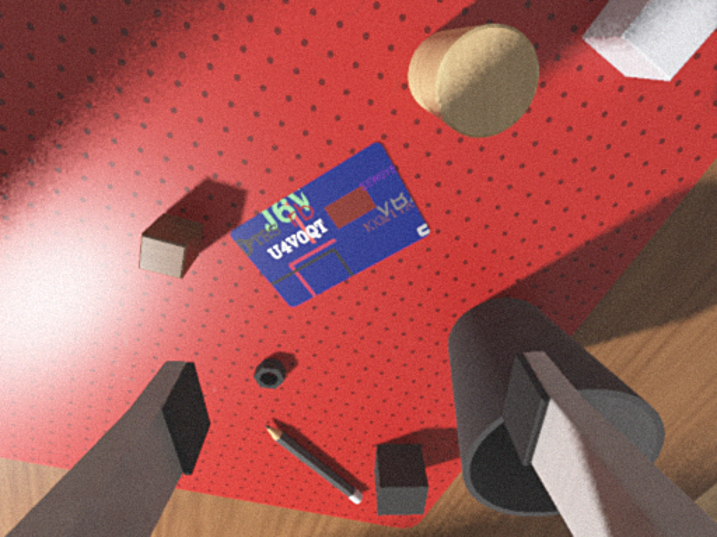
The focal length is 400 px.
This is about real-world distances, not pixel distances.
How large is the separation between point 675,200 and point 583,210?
1.81 inches

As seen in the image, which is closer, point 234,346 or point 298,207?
point 298,207

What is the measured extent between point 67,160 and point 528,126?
0.21 m

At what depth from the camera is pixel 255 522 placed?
32.5 centimetres

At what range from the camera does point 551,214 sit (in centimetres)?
19.8

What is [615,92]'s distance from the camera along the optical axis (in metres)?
0.17

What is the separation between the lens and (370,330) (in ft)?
0.75

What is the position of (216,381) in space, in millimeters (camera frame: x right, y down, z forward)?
(-88, 70, 244)

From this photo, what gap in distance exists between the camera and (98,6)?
149 mm

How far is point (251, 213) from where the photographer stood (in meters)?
0.19

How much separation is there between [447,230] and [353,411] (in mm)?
139

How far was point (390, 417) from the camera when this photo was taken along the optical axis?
267 millimetres

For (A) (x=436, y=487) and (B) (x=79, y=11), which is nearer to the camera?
(B) (x=79, y=11)

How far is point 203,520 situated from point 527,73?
376 millimetres

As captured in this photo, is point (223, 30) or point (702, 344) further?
point (702, 344)

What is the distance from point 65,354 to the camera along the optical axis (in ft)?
0.75

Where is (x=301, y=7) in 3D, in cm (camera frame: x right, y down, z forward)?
(-2.2, -10.0, 15.2)
